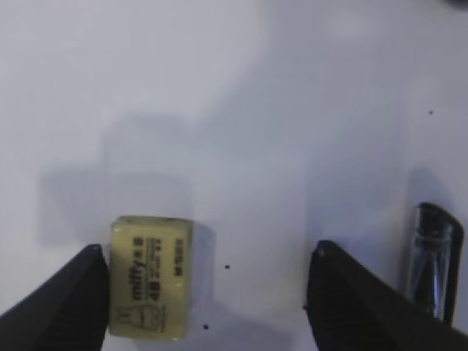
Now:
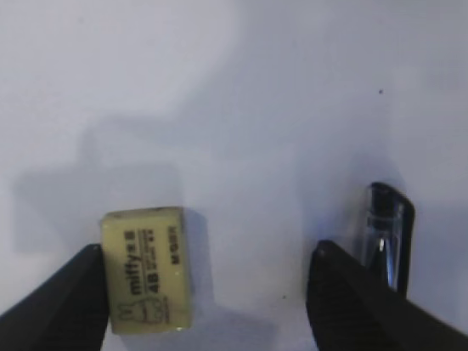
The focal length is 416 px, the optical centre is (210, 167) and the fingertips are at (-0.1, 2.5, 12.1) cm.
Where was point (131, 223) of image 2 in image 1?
[141, 230]
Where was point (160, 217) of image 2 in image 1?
[170, 229]
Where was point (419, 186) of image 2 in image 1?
out of view
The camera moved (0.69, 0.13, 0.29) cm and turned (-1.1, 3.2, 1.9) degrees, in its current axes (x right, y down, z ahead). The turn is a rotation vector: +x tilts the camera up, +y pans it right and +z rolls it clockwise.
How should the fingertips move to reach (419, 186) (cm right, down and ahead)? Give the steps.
Same point in image 1: out of view, so can't triangulate
Depth by eye ≈ 11.6 cm
Right of the camera = (x - centre x) × depth / focal length = (419 - 210) × 11.6 / 416 = 5.8 cm
Down from the camera = (y - centre y) × depth / focal length = (186 - 167) × 11.6 / 416 = 0.5 cm
From the fingertips = (right, down, depth) - fingertips = (5.8, 0.5, 11.6) - (-0.1, 2.5, 12.1) = (5.9, -2.0, -0.5) cm
Would closing now pinch that exact spot? no
